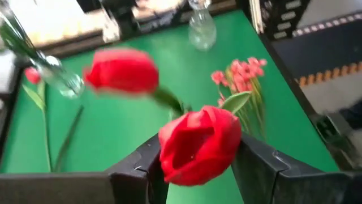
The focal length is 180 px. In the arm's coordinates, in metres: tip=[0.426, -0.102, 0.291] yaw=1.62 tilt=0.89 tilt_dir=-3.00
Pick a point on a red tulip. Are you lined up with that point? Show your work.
Red tulip: pixel (199, 144)
Where the gripper would land, going straight down: (206, 189)
Offset right in the picture ≈ 0.000 m
Offset up in the picture ≈ -0.017 m (measured in the arm's xy plane; from this camera angle, the point appears above the landing spot)
Picture right, in the arm's axes = (cos(yaw), sin(yaw)) = (cos(1.62), sin(1.62)) = (-0.049, 0.999)
Picture up, in the arm's axes = (-sin(yaw), cos(yaw)) = (-0.999, -0.049)
Move = offset right × picture right + offset up × picture up = 0.000 × (-0.049, 0.999) + (-0.017) × (-0.999, -0.049) = (0.017, 0.001) m
New position = tip + move = (0.426, -0.102) + (0.017, 0.001) = (0.443, -0.101) m
Length of the move = √(0.017² + 0.001²) = 0.017 m
Lined up (within 0.02 m)? 0.017 < 0.02, so yes
